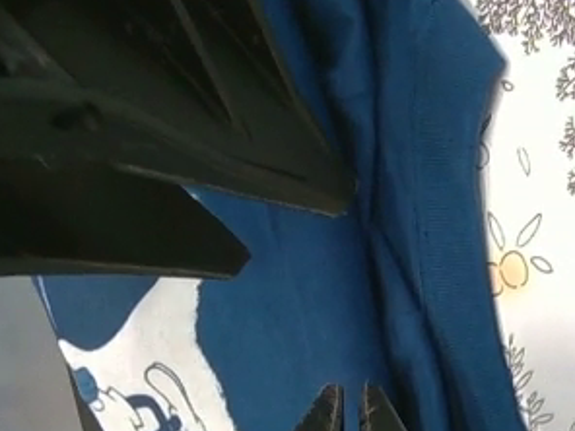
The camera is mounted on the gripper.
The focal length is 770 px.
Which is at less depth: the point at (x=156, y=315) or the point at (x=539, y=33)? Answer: point at (x=539, y=33)
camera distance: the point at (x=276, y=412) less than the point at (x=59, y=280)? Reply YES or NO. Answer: YES.
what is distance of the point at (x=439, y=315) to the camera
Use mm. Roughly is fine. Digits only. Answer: 208
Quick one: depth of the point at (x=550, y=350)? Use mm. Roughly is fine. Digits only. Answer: 183
